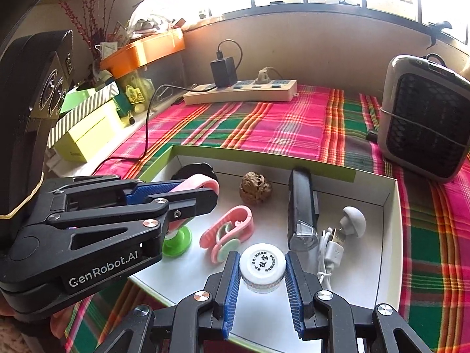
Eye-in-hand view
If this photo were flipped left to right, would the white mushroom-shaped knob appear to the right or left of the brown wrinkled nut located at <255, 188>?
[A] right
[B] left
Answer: B
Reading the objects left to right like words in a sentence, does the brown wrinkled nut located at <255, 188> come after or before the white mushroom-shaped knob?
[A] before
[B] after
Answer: A
